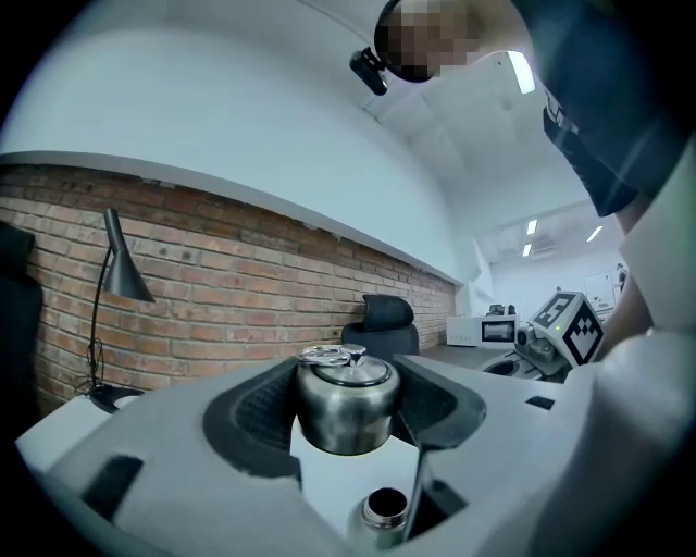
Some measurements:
[INFO] the lid located at (363, 372) z distance from camera: 8 centimeters
[INFO] depth of the spot at pixel (337, 169): 73 centimeters
[INFO] the spot at pixel (241, 284)-to-spot at pixel (392, 275) depth gap: 59 centimeters
[INFO] the spot at pixel (208, 219) distance to camera: 46 centimeters
